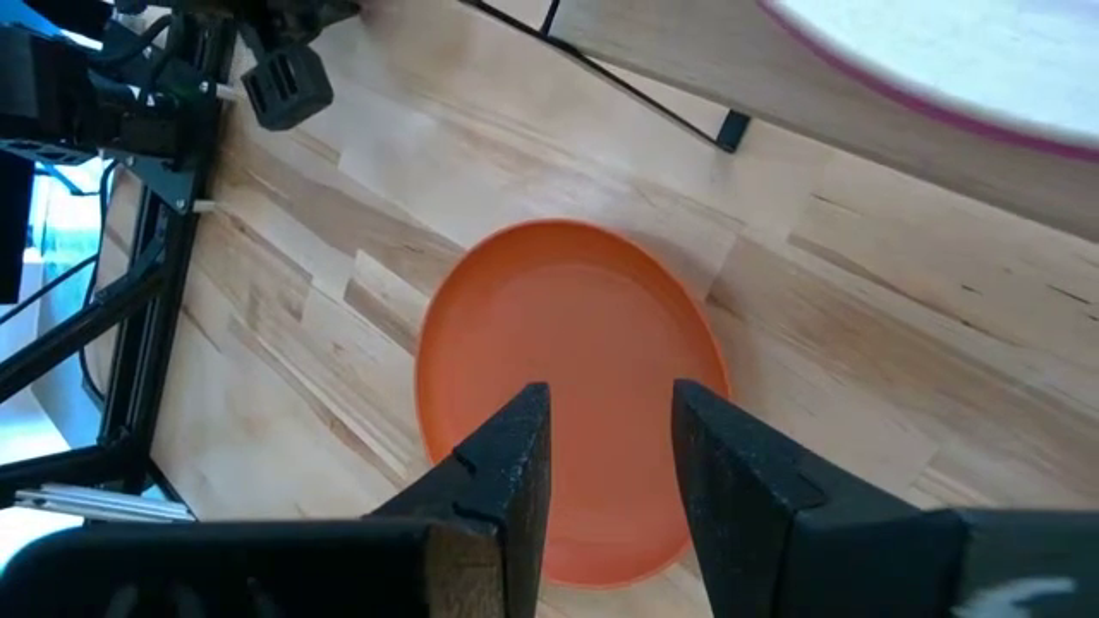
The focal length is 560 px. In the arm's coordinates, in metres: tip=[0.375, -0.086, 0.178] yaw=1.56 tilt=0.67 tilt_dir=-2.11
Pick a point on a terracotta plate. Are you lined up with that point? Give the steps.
Terracotta plate: at (565, 378)
Going straight down, the gripper lands at: (803, 338)
Offset right in the image ≈ -0.125 m
Offset up in the image ≈ -0.029 m
Image right, in the arm's axes = (cos(yaw), sin(yaw)) = (cos(1.56), sin(1.56)) = (0.011, 1.000)
Image up, in the arm's axes = (-sin(yaw), cos(yaw)) = (-1.000, 0.011)
Move = offset right × image right + offset up × image up = -0.125 × (0.011, 1.000) + (-0.029) × (-1.000, 0.011) = (0.028, -0.125) m
Goal = tip + move = (0.375, -0.086) + (0.028, -0.125) = (0.403, -0.211) m
Length of the move = √(0.028² + (-0.125)²) = 0.128 m
Lined up (within 0.02 m)? 0.128 ≥ 0.02, so no
